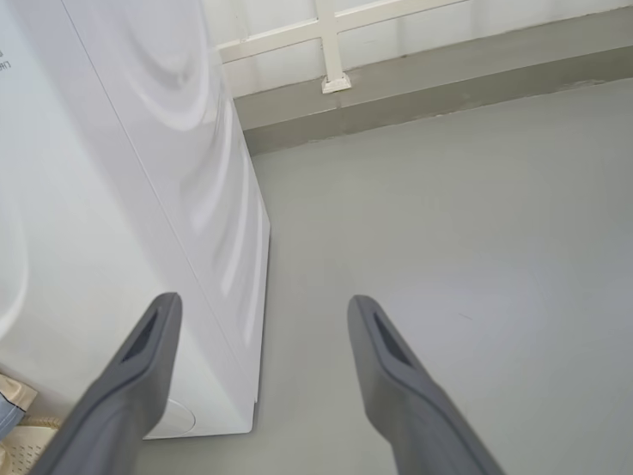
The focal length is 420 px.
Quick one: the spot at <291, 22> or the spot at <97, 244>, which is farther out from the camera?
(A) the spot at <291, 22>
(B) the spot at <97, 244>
A
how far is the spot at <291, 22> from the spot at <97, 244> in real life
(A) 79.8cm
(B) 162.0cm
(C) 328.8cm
A
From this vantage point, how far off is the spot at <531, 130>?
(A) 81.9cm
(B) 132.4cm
A
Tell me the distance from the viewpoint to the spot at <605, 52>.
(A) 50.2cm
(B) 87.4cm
B
